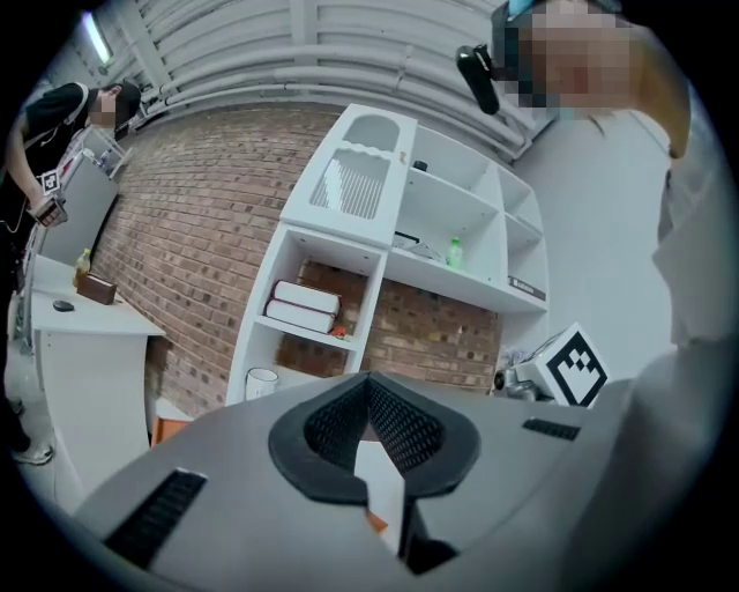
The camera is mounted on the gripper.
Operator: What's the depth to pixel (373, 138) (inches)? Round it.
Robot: About 21 in from the camera.
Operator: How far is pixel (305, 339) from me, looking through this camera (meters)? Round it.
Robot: About 0.66 m from the camera.
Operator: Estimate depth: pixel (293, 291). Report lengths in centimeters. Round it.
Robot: About 43 cm.
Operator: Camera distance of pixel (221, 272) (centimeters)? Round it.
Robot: About 66 cm.
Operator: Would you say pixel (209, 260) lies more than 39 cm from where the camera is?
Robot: Yes
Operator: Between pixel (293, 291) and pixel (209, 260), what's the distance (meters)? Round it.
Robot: My estimate is 0.62 m.
